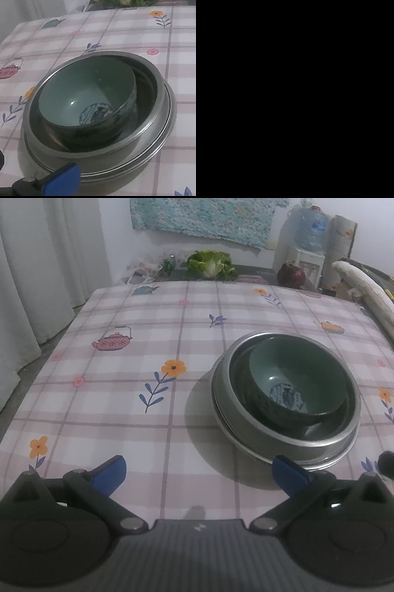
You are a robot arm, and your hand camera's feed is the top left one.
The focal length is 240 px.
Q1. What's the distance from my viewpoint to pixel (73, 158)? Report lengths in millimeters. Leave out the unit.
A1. 219

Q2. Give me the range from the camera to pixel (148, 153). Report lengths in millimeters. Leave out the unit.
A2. 224

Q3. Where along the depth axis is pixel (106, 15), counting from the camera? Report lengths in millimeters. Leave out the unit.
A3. 605

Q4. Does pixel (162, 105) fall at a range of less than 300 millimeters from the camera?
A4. Yes.

